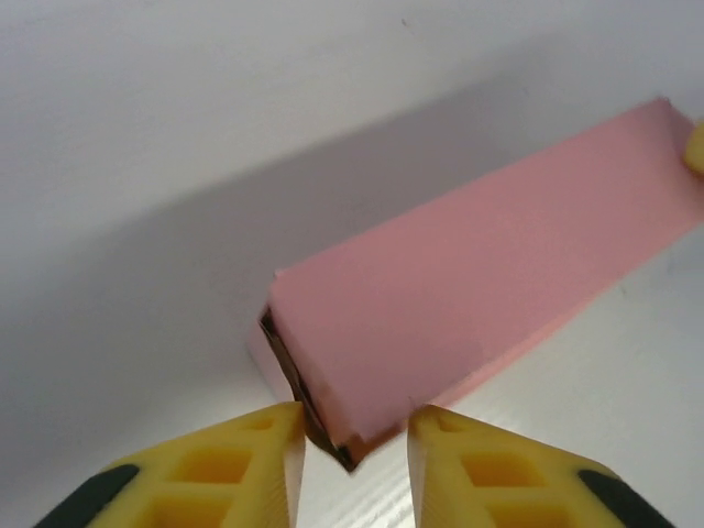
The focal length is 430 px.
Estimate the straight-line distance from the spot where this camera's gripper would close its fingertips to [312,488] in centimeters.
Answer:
10.7

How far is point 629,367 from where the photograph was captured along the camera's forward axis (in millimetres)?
232

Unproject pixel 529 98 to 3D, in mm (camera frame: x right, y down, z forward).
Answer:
(110, -101, 261)

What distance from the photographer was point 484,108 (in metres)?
0.251

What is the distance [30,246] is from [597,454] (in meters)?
0.279

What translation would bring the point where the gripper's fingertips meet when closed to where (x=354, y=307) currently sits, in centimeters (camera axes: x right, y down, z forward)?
(-0.1, -2.6, -0.3)

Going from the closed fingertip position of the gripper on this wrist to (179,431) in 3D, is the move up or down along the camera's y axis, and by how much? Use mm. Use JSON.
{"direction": "down", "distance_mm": 33}

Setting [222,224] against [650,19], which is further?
[650,19]

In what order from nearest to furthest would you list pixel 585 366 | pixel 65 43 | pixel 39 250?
pixel 39 250, pixel 65 43, pixel 585 366

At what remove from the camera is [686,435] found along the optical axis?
230 millimetres

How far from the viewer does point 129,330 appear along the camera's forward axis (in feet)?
0.583

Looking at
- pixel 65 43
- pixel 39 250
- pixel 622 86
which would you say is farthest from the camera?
pixel 622 86

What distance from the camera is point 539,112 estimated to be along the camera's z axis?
10.24 inches

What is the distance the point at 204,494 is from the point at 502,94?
0.866 ft

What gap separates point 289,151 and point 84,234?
10.0 cm

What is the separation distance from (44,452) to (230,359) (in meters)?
0.075

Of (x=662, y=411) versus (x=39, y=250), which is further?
(x=662, y=411)

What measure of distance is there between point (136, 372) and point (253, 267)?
0.211 ft

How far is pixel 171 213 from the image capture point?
193 mm

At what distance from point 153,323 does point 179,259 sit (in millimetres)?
30

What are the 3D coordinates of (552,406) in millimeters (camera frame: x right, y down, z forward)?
(103, 72, 215)

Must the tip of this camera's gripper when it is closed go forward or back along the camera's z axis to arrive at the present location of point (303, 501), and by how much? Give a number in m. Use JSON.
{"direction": "forward", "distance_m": 0.085}

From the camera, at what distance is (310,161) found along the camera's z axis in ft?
0.710

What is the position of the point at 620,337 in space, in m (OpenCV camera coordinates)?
(0.150, 0.040, 0.235)

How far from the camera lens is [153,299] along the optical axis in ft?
0.601

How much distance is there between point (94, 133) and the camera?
0.194m
